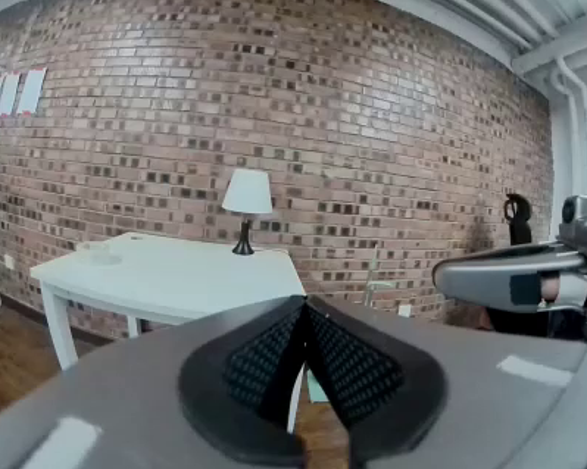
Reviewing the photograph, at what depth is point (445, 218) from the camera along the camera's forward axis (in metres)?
1.230

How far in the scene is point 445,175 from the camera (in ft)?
3.857

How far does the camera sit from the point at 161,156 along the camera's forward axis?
3.047ft

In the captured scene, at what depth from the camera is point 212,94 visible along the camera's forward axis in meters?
0.901

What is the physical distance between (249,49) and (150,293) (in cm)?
115.4

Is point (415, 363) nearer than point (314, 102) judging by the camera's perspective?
Yes

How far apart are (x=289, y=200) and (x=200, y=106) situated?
0.636 metres

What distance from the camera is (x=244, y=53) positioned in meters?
0.873

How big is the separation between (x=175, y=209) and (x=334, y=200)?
78.1 cm

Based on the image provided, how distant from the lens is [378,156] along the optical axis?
108.5 cm

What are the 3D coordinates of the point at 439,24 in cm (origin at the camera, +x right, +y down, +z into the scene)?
(107.6, -146.6, 95.9)

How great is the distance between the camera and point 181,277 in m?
0.650

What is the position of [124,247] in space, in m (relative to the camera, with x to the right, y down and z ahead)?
(-0.662, 0.078, 0.770)

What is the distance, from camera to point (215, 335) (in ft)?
0.260

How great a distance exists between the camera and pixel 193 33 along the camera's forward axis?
0.803 m

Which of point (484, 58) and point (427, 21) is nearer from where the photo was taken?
point (427, 21)

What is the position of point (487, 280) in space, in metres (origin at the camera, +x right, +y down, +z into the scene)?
(0.120, 0.034, 0.114)

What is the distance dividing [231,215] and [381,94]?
1.043 m

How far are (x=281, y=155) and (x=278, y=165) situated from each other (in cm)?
5.3

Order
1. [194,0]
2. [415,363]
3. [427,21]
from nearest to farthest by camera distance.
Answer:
[415,363] → [194,0] → [427,21]

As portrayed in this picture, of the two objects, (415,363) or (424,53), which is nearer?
(415,363)

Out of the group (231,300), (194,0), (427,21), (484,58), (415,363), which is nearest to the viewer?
(415,363)

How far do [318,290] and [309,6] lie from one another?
1.616 m
